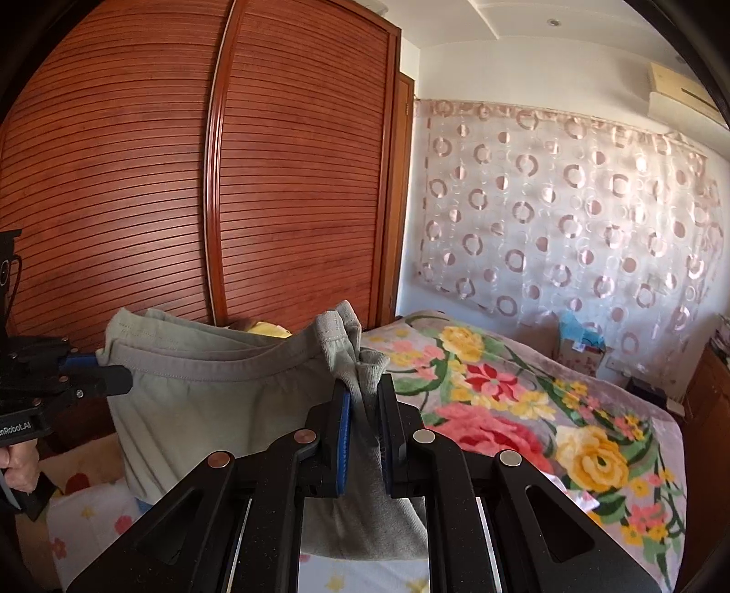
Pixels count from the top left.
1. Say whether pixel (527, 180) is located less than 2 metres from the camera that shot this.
Yes.
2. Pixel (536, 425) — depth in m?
0.676
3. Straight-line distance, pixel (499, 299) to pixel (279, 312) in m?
1.541
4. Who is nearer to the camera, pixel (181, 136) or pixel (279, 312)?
pixel (181, 136)
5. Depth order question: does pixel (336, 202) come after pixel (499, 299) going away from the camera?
No.
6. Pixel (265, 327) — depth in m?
0.723
